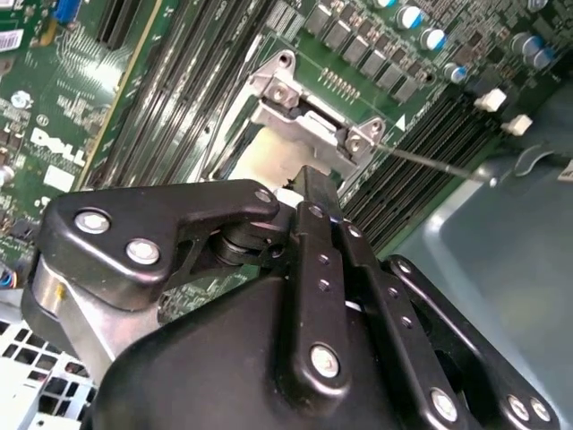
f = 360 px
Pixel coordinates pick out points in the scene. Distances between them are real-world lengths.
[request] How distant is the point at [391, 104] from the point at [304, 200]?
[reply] around 7.5 cm
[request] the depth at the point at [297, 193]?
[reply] around 14.8 cm
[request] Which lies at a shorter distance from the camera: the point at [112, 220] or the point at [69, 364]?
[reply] the point at [112, 220]
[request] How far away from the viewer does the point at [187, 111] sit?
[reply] around 16.9 cm
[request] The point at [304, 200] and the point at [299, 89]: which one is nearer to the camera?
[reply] the point at [304, 200]
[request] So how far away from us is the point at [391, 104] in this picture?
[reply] around 17.3 cm
